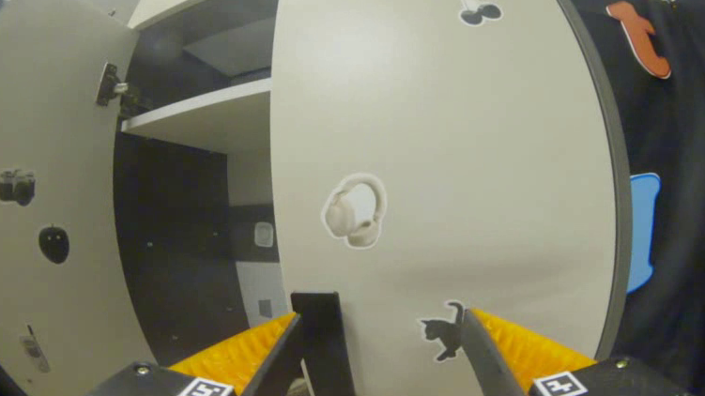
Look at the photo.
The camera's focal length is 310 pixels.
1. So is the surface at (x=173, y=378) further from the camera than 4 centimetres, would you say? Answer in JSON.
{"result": true}
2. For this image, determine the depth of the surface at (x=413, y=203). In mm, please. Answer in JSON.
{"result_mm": 188}
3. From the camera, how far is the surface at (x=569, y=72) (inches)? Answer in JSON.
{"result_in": 6.5}
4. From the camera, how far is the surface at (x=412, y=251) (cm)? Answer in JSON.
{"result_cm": 18.9}
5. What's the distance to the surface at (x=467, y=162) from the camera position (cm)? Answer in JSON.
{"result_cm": 18.2}
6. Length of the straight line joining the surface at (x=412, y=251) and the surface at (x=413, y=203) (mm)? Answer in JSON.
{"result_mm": 36}
